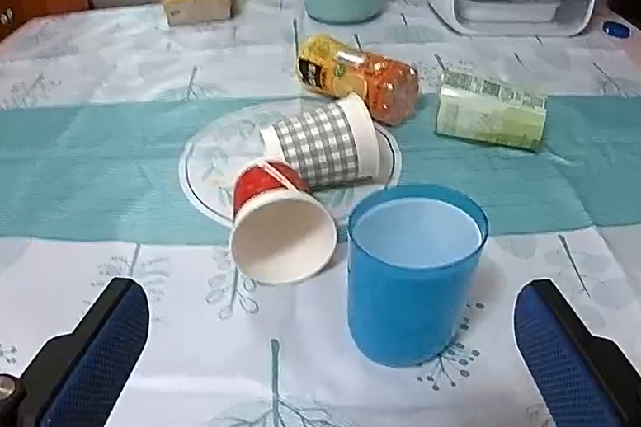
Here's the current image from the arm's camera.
> If you numbered the orange bottle at (x=361, y=77) and the green bottle at (x=488, y=110) from left to right, which would get number 1: the green bottle at (x=488, y=110) or the orange bottle at (x=361, y=77)?
(A) the orange bottle
(B) the green bottle
(A)
> Which side of the grey checked paper cup at (x=323, y=143) needs a block so the green bottle at (x=488, y=110) can't slide sideways into it, right or left, from the camera's view?
(A) right
(B) left
(A)
> Sliding the blue plastic cup at (x=415, y=274) straight sideways in the image until it meets the red-and-white paper cup at (x=280, y=222), which direction would it travel: right or left?
(A) right
(B) left
(B)
> Suppose a radar at the camera lens pinged once. Would the echo off the blue plastic cup at (x=415, y=274) arrive before the echo off the orange bottle at (x=361, y=77)?
(A) no
(B) yes
(B)
> If this shot were printed on clear film and looked at from the back, would the red-and-white paper cup at (x=280, y=222) appear on the left or right of the blue plastic cup at (x=415, y=274)?
(A) right
(B) left
(A)
